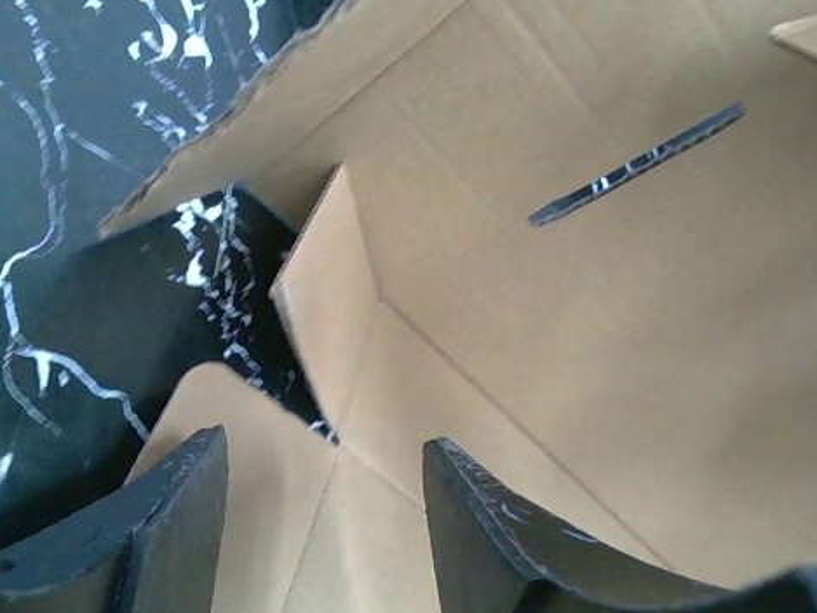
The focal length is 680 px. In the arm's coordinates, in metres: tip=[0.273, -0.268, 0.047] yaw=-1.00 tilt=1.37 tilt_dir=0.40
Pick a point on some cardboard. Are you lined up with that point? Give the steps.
Cardboard: pixel (664, 359)
Where the gripper would land if lowered vertically: (226, 487)
Gap right in the picture: about 0.121 m
Gap up in the picture: about 0.052 m
Picture right, in the arm's axes = (cos(yaw), sin(yaw)) = (cos(-1.00), sin(-1.00)) = (0.540, -0.841)
Picture up, in the arm's axes = (-sin(yaw), cos(yaw)) = (0.841, 0.540)
Move = gap right * picture right + gap up * picture up = 0.121 * (0.540, -0.841) + 0.052 * (0.841, 0.540) = (0.109, -0.074) m
New position = tip + move = (0.273, -0.268) + (0.109, -0.074) = (0.382, -0.342) m
Length of the move = sqrt(0.109^2 + (-0.074)^2) = 0.132 m
Lined up (within 0.02 m)? 0.132 >= 0.02, so no
